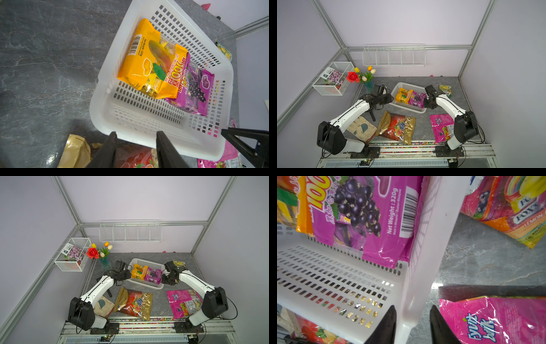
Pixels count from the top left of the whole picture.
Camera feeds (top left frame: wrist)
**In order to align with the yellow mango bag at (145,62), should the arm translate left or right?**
right

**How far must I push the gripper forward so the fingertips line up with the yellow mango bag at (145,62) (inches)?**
about 5.4 in

